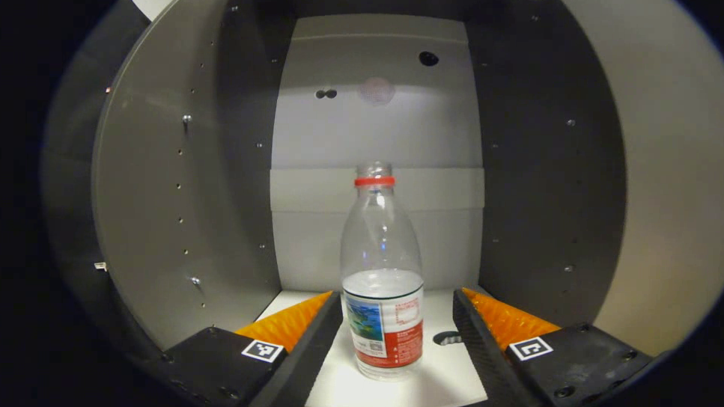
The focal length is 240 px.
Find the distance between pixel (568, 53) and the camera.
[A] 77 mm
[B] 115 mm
B
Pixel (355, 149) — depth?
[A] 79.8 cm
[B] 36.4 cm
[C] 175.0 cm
B
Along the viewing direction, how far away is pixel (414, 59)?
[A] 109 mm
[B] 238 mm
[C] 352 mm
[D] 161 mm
C
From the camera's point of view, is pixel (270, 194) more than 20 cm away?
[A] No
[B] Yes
B
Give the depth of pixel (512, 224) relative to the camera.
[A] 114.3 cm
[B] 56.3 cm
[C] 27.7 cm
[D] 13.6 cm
C
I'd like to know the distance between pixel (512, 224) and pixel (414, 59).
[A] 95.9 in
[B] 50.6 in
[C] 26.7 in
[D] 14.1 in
D
